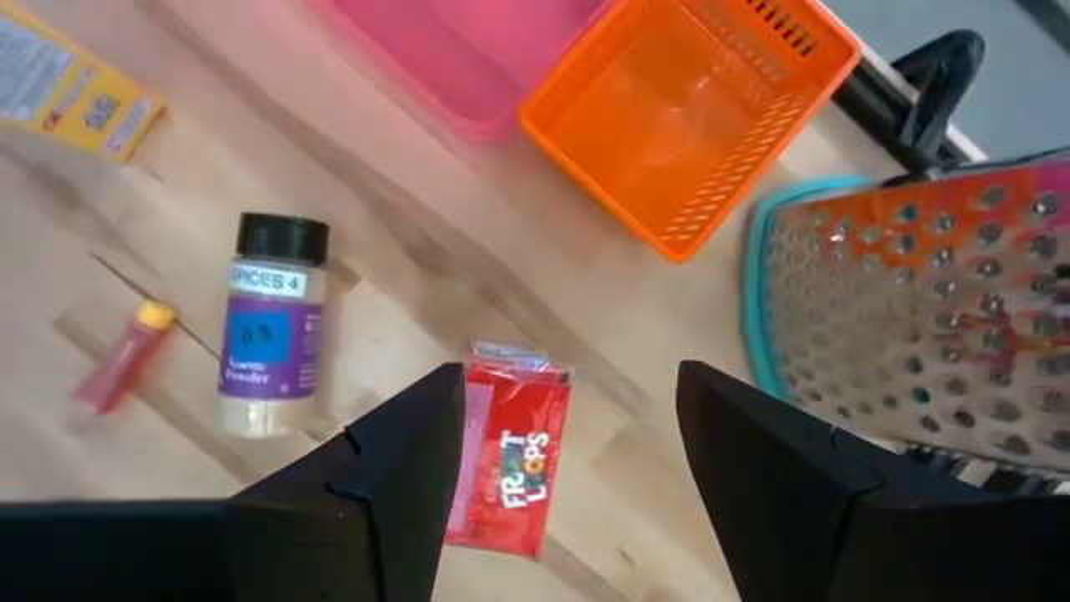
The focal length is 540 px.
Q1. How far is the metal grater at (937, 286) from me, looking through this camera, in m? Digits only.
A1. 0.209

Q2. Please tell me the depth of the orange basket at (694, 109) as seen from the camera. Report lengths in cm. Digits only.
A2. 32.8

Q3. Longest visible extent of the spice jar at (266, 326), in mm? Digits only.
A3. 109

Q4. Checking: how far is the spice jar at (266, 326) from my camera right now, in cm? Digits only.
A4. 26.3

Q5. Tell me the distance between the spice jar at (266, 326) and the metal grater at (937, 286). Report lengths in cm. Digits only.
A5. 29.2

